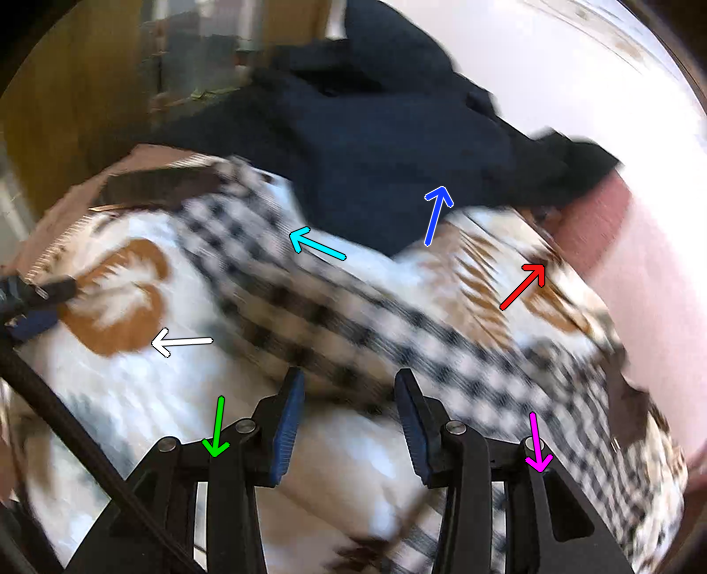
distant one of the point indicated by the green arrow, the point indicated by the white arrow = The point indicated by the white arrow.
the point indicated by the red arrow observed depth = 288 mm.
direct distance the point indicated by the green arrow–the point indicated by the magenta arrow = 92 mm.
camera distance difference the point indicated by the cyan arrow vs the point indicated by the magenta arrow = 190 mm.
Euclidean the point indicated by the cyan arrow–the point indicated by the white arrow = 151 mm.
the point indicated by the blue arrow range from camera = 227 mm.
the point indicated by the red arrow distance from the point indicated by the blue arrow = 183 mm.
